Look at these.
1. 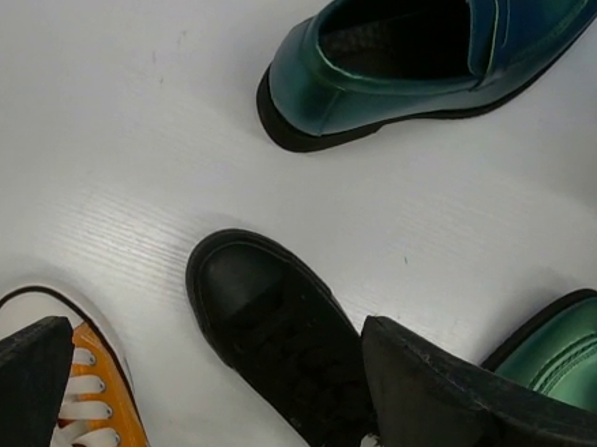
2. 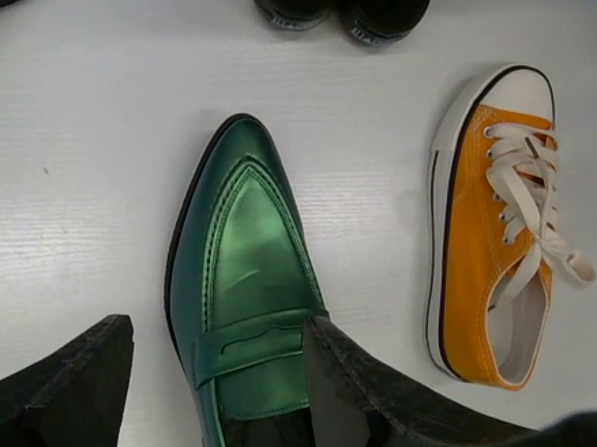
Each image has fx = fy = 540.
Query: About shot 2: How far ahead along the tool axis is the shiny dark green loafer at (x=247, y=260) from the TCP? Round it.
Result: 0.14 m
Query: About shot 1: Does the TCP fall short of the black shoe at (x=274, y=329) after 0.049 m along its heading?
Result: yes
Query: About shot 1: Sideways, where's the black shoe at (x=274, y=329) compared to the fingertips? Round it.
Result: right: 0.03 m
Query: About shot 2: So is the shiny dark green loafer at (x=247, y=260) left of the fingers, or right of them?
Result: right
